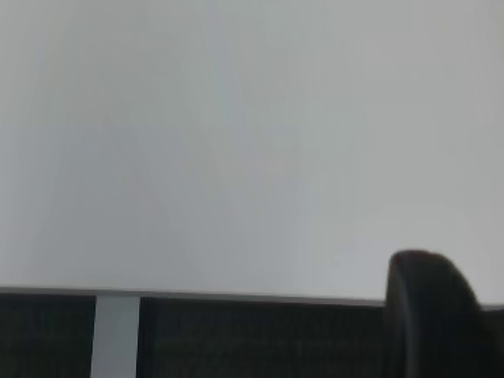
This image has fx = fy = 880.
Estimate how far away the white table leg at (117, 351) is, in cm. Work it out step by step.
True span ≈ 6.3 cm
Opposite edges: (93, 350), (136, 352)
Apparent span = sqrt((136 - 93)^2 + (352 - 350)^2) = 43 px
Depth = focal length * true span / apparent span = 880 * 6.3 / 43 = 128.9 cm
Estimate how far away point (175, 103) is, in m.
0.512
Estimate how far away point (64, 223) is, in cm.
48.5
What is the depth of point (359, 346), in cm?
130.5
